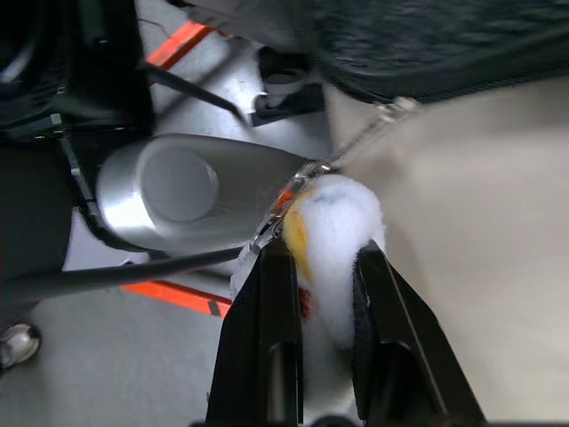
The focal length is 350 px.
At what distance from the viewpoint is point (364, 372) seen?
6.8cm

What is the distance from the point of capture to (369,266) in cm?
7.4

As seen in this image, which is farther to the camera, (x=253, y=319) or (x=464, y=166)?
(x=464, y=166)

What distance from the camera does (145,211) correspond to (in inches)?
9.40

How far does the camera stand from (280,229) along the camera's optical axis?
0.303 ft

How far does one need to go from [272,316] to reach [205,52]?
3.133 feet

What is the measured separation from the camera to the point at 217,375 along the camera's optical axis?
61 mm

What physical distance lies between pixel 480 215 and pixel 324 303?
5.7 centimetres

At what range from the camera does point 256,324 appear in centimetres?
6.6

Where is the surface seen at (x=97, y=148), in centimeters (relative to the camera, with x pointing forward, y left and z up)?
(24.8, 13.1, 4.7)

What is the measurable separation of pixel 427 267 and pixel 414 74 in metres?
0.054

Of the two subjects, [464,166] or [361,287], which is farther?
[464,166]

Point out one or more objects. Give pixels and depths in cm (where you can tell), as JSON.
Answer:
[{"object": "thin chain", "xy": [372, 129]}, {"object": "white ball charm", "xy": [333, 221], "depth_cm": 7.9}]

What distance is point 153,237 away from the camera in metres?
0.246

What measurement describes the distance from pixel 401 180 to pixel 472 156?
0.020 m

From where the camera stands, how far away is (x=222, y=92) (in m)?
0.890

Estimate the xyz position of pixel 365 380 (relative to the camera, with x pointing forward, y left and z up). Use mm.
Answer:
(68, -17, -32)
